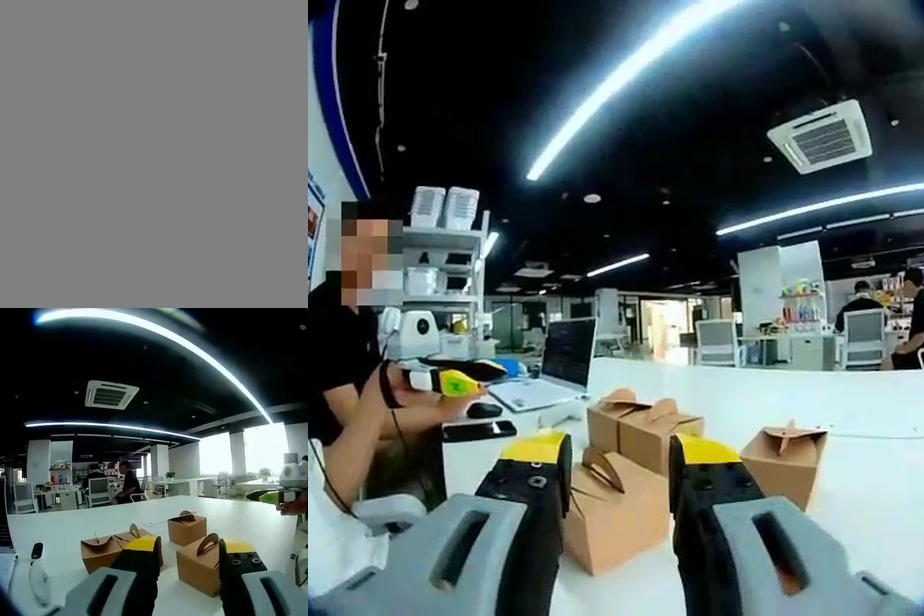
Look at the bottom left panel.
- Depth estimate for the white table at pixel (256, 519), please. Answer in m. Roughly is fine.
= 0.5
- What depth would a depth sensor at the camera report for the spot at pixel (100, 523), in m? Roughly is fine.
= 0.6
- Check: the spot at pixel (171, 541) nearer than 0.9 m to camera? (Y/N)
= Y
